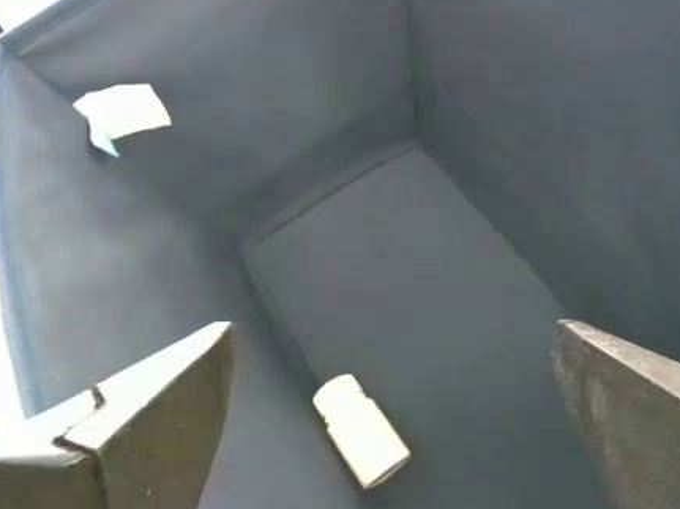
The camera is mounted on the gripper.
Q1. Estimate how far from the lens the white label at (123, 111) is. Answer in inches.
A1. About 12.3 inches

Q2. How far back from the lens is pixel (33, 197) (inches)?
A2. About 9.1 inches

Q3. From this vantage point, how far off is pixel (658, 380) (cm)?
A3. About 7.4 centimetres

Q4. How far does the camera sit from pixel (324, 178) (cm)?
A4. About 46.4 centimetres

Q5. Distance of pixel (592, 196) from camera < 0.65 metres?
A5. Yes

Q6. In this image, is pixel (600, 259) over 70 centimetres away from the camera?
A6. No

